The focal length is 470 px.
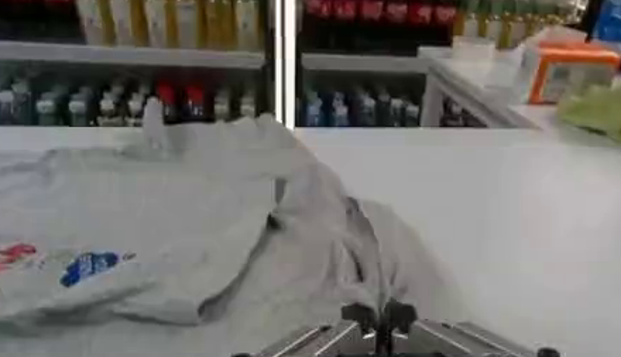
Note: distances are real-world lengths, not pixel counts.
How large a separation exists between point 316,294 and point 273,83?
3.230 feet

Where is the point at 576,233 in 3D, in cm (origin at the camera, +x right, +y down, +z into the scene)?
(23.5, 4.8, 38.4)

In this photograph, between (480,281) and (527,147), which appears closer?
(480,281)

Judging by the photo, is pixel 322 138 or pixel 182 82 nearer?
pixel 322 138

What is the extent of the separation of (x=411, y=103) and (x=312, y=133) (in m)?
0.94

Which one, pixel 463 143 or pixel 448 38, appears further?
pixel 448 38

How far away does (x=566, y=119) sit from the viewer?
66.3cm

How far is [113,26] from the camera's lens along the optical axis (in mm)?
1229

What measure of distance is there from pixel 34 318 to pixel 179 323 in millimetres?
79

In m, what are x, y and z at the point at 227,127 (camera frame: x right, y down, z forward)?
(-0.091, -0.056, 0.549)

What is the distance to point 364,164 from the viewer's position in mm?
497

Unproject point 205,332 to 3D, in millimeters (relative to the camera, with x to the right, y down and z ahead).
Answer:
(-59, 87, 267)

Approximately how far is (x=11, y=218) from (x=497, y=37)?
1.29m

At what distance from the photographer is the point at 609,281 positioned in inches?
12.72

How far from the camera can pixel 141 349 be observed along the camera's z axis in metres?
0.26

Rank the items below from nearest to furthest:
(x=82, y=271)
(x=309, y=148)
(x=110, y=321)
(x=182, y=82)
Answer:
(x=110, y=321) → (x=82, y=271) → (x=309, y=148) → (x=182, y=82)

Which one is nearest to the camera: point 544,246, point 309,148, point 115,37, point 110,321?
point 110,321

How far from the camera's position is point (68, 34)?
1.24 meters

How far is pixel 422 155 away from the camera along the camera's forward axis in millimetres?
525

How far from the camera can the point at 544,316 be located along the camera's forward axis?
11.33 inches

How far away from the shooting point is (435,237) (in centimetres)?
37.1

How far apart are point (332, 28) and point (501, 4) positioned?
48.5 centimetres

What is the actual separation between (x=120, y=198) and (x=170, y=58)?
904 mm
